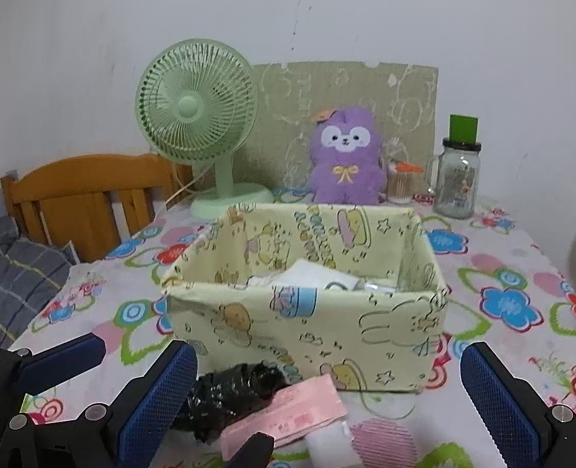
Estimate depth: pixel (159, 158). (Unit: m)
0.714 meters
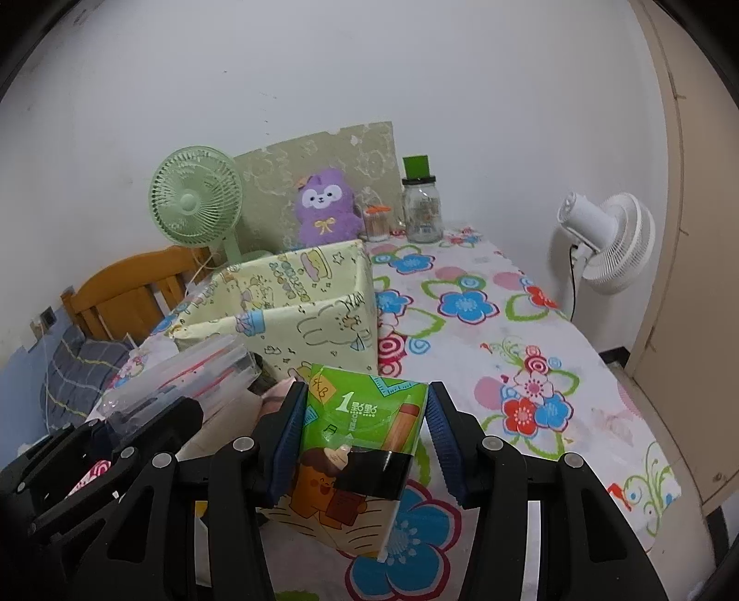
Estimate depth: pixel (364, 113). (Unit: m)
0.552 meters
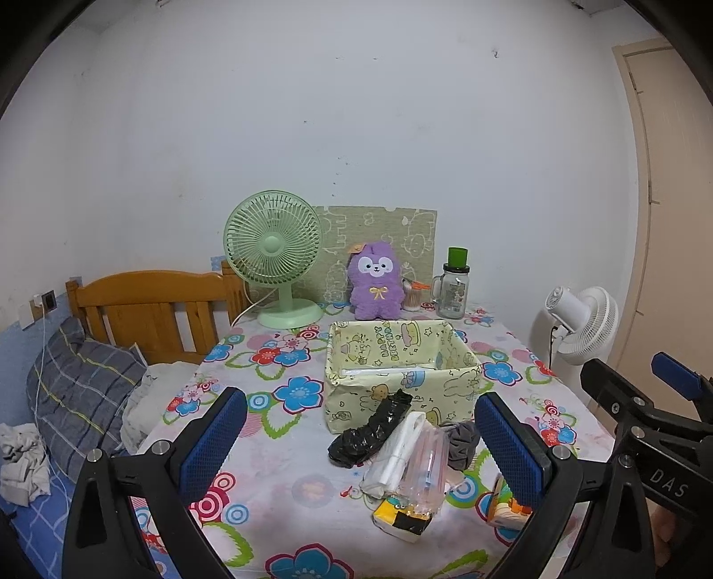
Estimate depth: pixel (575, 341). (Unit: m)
0.691 meters
